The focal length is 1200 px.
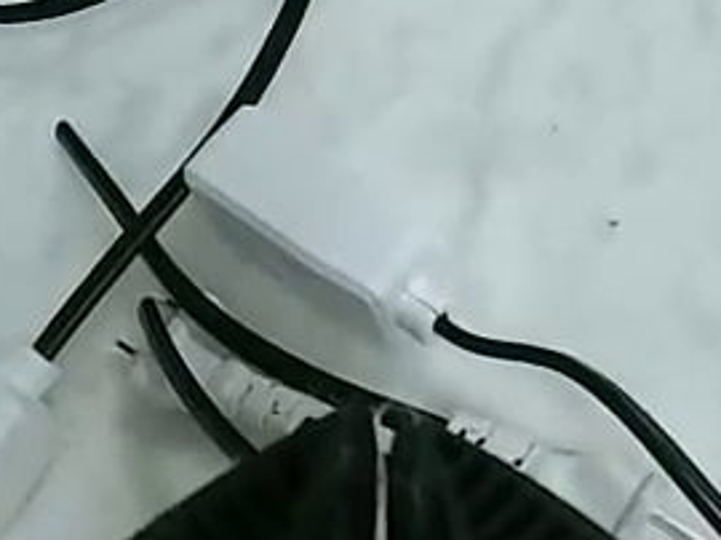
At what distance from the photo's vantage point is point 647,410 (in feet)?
0.695

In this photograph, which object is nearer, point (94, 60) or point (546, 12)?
point (546, 12)

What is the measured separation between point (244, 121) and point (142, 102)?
0.189 ft

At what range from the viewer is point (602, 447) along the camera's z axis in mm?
211

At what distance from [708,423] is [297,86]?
0.118m

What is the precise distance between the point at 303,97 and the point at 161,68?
38 mm

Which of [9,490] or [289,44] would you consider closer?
[9,490]

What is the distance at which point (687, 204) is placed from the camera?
22.8 cm

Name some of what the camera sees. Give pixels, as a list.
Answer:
- tangled cords (279, 44)

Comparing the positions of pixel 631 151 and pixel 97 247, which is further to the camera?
pixel 97 247

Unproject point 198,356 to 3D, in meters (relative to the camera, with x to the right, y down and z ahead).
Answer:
(-0.030, 0.016, 0.230)

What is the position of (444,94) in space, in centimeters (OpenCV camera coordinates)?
(1.8, -3.7, 25.6)

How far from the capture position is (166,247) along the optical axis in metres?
0.259

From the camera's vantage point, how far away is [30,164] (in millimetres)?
281

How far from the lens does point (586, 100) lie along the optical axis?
0.802 ft

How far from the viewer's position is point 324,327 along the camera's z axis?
23.8 centimetres

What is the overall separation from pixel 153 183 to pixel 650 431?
124 mm

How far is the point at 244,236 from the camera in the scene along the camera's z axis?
23.3cm
